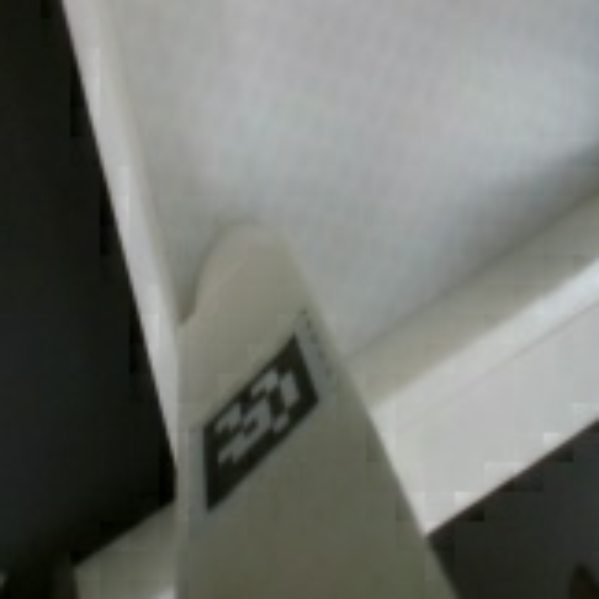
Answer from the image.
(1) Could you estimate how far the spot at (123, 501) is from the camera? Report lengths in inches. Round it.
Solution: ~7 in
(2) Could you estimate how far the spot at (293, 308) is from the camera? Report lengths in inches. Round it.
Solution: ~5 in
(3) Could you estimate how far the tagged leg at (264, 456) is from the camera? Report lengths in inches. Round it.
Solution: ~4 in
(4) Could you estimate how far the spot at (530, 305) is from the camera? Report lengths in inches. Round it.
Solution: ~7 in
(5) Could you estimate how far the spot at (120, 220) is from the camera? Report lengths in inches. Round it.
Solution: ~6 in
